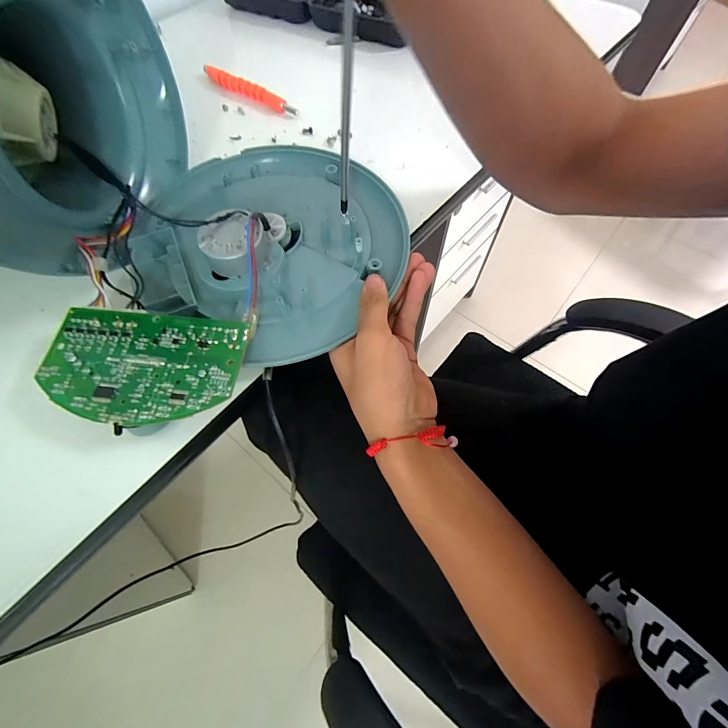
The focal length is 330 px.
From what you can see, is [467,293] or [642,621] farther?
[467,293]

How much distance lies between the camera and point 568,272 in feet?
3.637

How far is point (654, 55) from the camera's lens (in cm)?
156.9

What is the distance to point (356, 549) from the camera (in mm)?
335

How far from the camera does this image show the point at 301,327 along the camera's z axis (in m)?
0.257

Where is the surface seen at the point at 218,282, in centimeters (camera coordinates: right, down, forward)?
(-11.3, -6.3, 25.9)

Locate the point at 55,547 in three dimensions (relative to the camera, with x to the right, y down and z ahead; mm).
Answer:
(-201, 120, 217)

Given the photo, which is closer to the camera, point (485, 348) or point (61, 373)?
point (61, 373)

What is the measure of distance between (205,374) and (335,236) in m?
0.162

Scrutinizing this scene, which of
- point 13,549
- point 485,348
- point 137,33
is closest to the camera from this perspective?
point 13,549

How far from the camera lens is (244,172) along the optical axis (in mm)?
335

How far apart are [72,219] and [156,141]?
0.392ft

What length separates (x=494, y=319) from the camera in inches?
45.88

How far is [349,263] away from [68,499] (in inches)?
10.63

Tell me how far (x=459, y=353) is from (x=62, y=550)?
563 millimetres

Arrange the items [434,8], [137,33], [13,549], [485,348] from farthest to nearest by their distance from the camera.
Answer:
[485,348] > [137,33] > [13,549] > [434,8]

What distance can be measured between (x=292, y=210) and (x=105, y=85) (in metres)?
0.198

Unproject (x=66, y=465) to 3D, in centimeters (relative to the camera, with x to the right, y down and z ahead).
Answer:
(-21.9, 7.5, 24.5)

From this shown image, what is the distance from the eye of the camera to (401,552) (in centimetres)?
33.9

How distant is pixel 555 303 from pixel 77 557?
1301 mm

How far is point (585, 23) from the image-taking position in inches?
20.16

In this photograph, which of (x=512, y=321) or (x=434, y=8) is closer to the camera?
(x=434, y=8)

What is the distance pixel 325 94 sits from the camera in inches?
19.79
